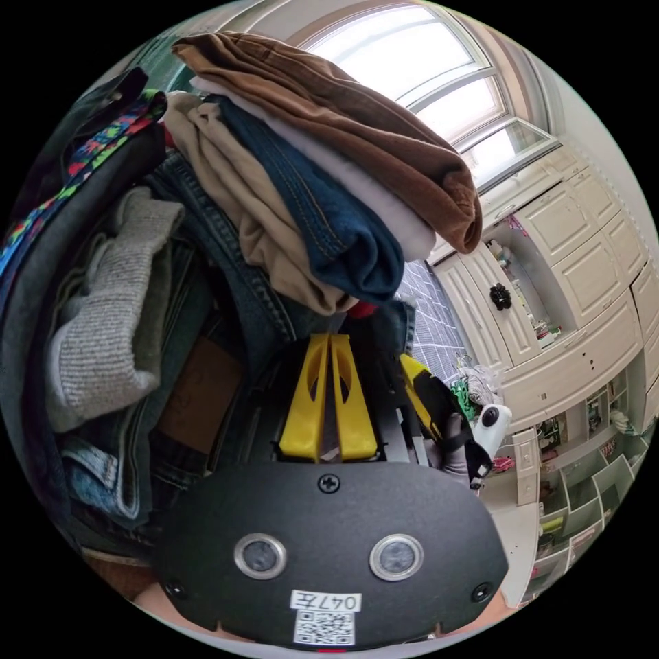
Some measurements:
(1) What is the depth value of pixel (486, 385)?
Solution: 146.1 cm
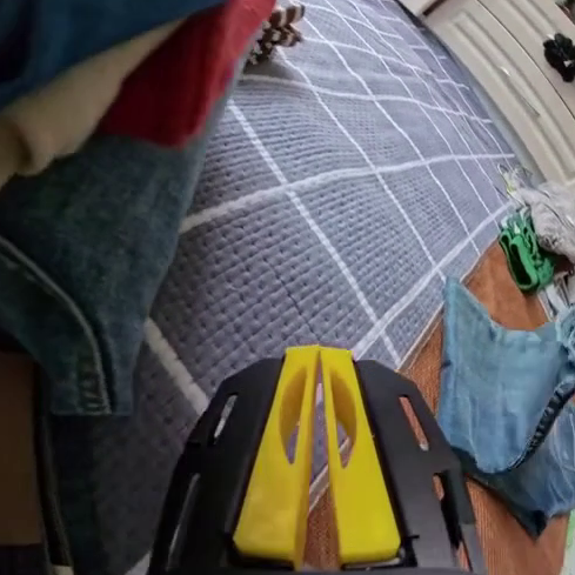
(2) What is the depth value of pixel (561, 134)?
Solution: 140.1 cm
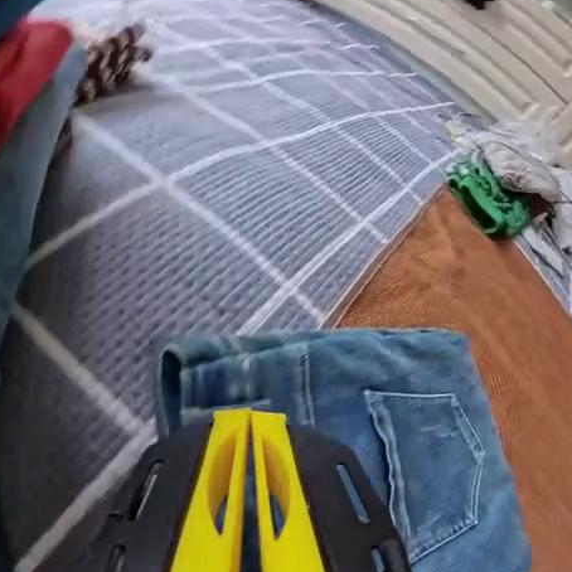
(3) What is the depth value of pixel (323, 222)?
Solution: 59.6 cm
